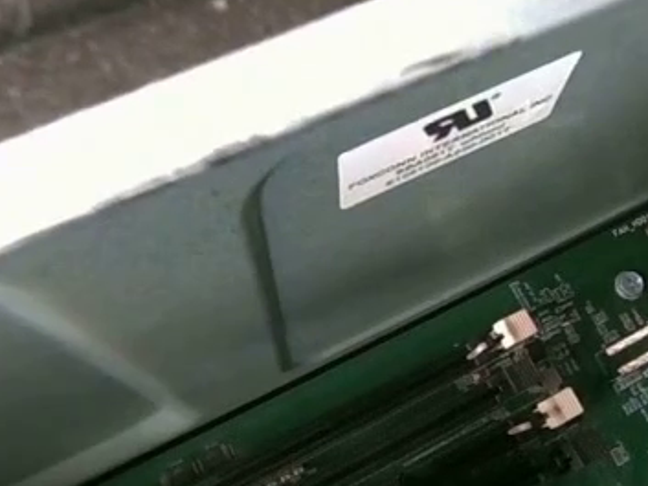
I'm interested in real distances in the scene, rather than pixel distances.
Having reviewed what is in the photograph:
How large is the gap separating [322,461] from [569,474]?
0.06 meters

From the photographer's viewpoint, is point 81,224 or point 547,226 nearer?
point 81,224

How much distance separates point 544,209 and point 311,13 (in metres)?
0.12

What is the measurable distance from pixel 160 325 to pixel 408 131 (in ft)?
0.14

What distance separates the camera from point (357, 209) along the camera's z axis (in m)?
0.09

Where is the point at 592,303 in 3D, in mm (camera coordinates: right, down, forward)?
(71, 16, 187)

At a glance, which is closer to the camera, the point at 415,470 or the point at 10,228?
the point at 10,228

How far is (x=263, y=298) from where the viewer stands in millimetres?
108

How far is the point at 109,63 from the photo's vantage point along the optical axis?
3.7 centimetres

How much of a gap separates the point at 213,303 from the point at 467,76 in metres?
0.05

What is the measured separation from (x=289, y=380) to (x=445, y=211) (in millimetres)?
80

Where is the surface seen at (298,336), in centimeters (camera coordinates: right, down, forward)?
(-0.5, 1.8, 14.1)

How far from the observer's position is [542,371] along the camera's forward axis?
0.550ft

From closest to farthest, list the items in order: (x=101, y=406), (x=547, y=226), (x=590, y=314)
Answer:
(x=101, y=406) → (x=547, y=226) → (x=590, y=314)

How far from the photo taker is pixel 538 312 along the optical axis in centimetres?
18.6

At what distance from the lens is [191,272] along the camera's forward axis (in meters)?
0.08

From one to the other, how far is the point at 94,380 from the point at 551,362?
0.11m

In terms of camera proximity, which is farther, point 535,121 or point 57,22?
point 535,121

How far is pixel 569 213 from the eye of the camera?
0.16m

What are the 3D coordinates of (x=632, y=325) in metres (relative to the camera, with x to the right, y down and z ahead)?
(0.081, 0.022, 0.185)

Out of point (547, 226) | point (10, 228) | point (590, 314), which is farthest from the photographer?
point (590, 314)

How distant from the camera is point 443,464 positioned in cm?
17.1

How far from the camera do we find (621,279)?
0.19 metres
